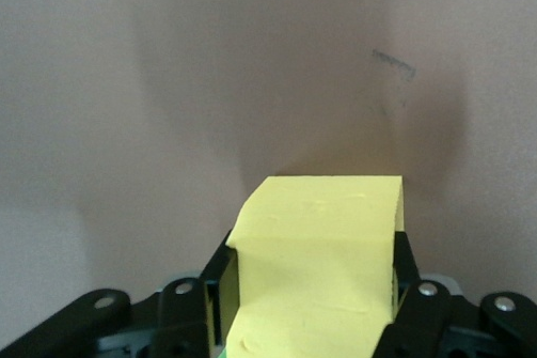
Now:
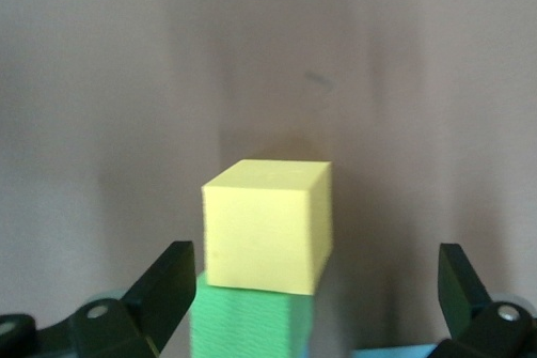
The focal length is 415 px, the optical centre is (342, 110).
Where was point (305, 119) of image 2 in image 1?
[366, 113]
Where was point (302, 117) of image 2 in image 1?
[361, 110]
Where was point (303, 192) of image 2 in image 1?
[384, 243]
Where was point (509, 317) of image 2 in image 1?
on the gripper
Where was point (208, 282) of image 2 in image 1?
out of view
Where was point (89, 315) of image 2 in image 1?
on the gripper
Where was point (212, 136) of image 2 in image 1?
[230, 142]
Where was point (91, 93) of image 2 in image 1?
[59, 88]
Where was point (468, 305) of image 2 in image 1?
on the gripper
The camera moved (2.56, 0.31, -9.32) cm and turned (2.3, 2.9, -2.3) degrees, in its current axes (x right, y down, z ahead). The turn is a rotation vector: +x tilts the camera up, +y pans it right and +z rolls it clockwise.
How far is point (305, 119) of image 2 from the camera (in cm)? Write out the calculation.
In image 1: (366, 113)
Lens distortion: small
Without the rotation = (366, 113) rotated by (-2.3, -2.9, 2.3) degrees = (345, 130)
Parallax in x = 345 - 305 = 40 px
Pixels from centre = 345 - 342 = 3 px
Depth = (focal length * move right - pixels from centre * move ahead) / parallax = (415 * 2.56 - 3 * (-9.32)) / 40 = (1062.4 - (-27.96)) / 40 = 1090.36 / 40 = 27.3 cm
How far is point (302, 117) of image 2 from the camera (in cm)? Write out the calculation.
In image 1: (361, 110)
Lens distortion: small
Without the rotation = (361, 110) rotated by (-2.3, -2.9, 2.3) degrees = (340, 127)
Parallax in x = 340 - 302 = 38 px
Pixels from centre = 340 - 342 = -2 px
Depth = (focal length * move right - pixels from centre * move ahead) / parallax = (415 * 2.56 - (-2) * (-9.32)) / 38 = (1062.4 - 18.64) / 38 = 1043.76 / 38 = 27.5 cm
